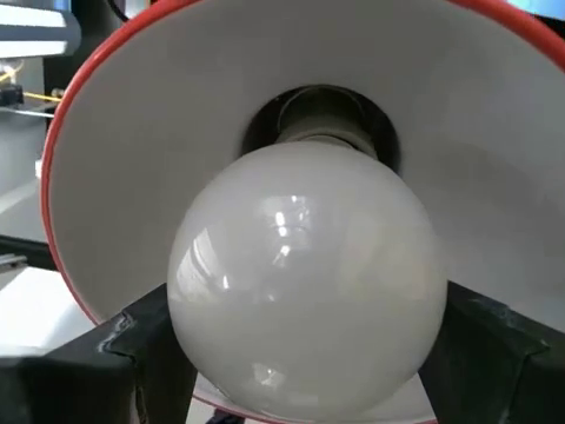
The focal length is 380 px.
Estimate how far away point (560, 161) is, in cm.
8.8
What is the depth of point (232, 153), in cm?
11.7
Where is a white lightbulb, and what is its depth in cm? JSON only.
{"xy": [308, 277], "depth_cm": 6.4}
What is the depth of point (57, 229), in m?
0.116
